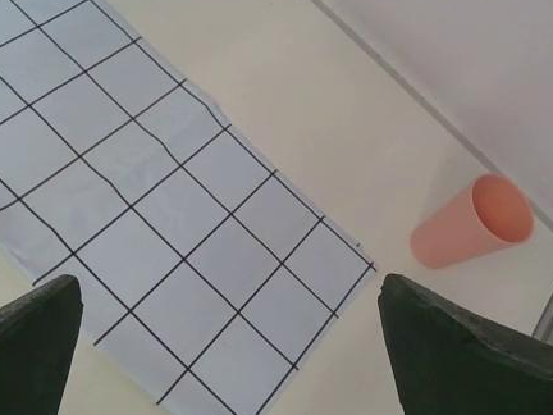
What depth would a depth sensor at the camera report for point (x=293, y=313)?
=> 22.2 inches
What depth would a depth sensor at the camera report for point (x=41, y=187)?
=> 20.2 inches
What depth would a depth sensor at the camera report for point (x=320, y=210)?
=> 25.1 inches
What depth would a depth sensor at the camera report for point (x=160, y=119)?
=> 23.8 inches
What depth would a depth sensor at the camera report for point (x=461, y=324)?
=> 4.1 inches
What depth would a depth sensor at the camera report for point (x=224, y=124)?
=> 25.1 inches
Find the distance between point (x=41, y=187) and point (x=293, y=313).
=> 12.1 inches
